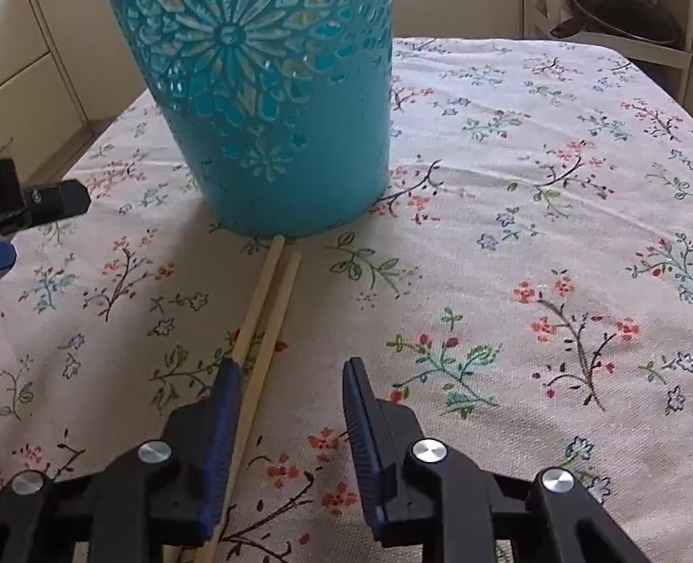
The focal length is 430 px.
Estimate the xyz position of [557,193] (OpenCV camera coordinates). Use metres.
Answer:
(0.110, -0.044, 0.197)

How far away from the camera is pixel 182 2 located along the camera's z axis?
10.8 cm

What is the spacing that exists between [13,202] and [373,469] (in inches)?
5.63

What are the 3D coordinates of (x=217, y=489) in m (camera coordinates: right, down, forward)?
(-0.024, 0.041, 0.074)

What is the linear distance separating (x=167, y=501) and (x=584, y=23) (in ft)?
3.117

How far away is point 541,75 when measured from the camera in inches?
11.58

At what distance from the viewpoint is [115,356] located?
0.510ft

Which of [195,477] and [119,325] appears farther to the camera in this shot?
[119,325]

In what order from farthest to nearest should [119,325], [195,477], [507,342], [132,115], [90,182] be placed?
[132,115] → [90,182] → [119,325] → [507,342] → [195,477]

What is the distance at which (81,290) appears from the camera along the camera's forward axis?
0.184 metres

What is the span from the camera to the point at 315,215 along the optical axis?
0.616ft

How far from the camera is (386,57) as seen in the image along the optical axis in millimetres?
159

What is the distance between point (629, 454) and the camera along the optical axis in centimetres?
10.6

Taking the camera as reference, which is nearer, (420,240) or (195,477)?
(195,477)

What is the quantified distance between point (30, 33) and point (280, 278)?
1505 millimetres

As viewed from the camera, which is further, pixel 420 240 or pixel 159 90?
pixel 420 240

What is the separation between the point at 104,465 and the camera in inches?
4.79

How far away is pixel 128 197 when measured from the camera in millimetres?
237

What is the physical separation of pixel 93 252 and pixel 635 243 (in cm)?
27.9

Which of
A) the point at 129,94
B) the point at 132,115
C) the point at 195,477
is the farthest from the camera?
the point at 129,94

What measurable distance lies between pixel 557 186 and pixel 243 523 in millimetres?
207

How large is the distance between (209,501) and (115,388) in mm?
100

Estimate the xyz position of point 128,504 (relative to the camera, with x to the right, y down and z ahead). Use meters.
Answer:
(-0.036, 0.039, 0.059)
